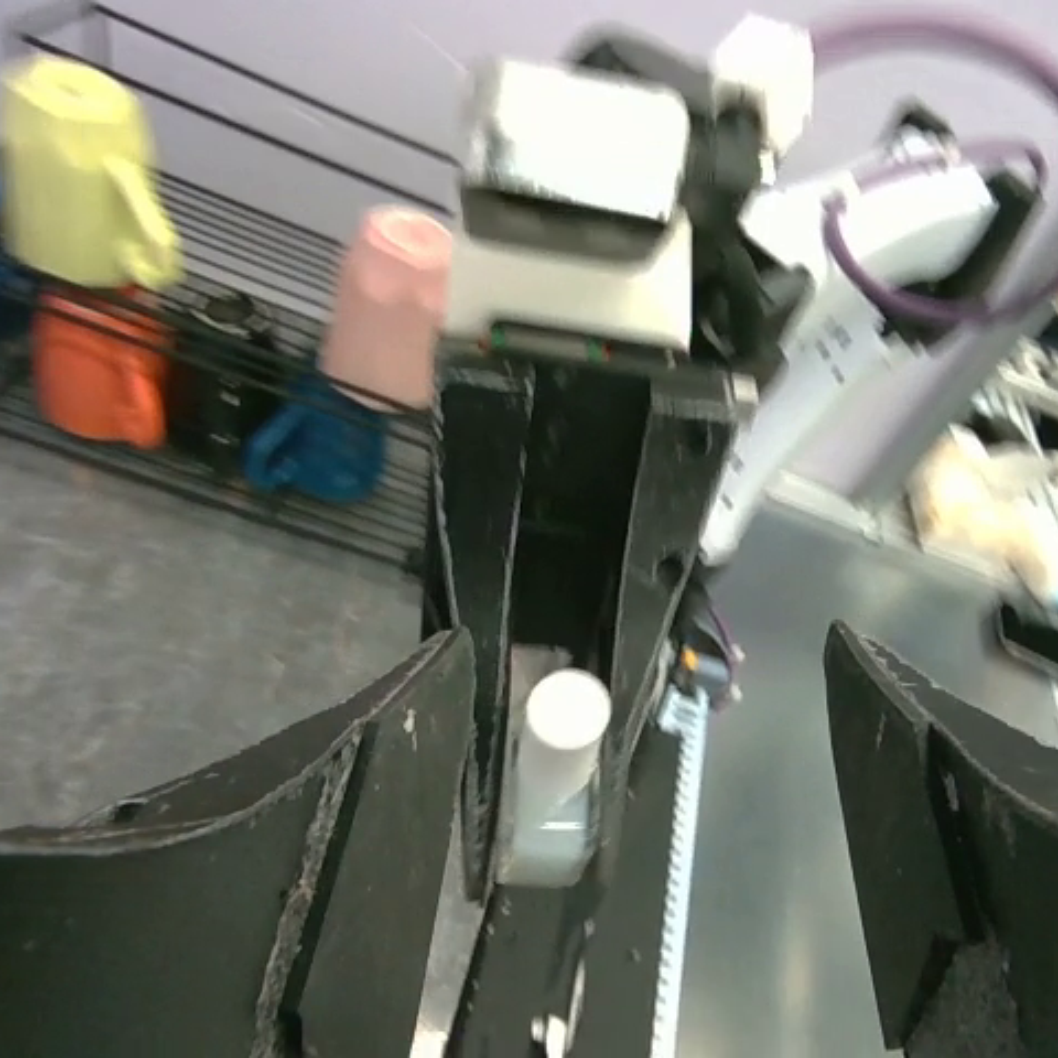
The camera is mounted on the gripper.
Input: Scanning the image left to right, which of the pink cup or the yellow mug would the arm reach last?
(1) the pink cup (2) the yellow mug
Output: (1)
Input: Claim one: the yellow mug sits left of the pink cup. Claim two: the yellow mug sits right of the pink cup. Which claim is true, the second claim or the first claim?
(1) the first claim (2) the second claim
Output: (1)
